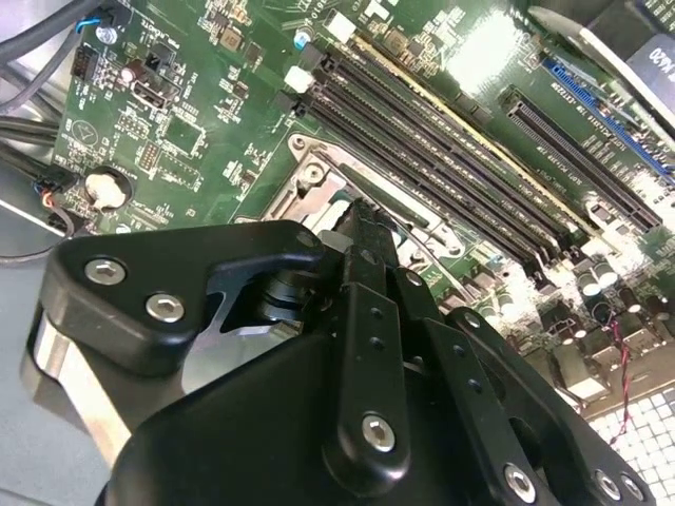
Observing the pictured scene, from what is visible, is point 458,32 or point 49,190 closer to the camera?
point 458,32

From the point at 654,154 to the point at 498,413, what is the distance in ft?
0.492

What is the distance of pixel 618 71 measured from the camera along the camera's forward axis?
94 millimetres

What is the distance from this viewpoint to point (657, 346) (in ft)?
0.705

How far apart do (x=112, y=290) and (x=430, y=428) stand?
0.199 ft

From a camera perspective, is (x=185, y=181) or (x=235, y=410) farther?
(x=185, y=181)

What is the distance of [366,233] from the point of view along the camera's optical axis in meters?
0.145

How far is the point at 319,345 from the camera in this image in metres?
0.085

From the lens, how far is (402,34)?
0.155 m

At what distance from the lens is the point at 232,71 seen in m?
0.171

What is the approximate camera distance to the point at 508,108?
0.523 ft

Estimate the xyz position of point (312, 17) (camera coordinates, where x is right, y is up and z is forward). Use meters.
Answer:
(-0.008, 0.087, 0.155)

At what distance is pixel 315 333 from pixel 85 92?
6.59 inches

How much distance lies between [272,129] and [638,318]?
0.679ft

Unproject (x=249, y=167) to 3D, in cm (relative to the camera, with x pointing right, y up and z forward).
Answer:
(-4.0, 3.9, 19.7)

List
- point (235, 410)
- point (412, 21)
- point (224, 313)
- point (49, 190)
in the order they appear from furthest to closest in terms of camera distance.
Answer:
point (49, 190), point (412, 21), point (224, 313), point (235, 410)

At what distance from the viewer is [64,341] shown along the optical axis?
0.069 metres

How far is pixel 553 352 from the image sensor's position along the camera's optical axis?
9.68 inches

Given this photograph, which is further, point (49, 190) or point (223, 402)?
point (49, 190)

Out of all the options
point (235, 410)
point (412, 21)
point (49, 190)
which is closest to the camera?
point (235, 410)

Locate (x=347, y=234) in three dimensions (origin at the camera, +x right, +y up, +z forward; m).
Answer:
(0.004, 0.006, 0.145)

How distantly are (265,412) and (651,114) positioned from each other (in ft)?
0.366

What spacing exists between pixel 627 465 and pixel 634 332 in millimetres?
159
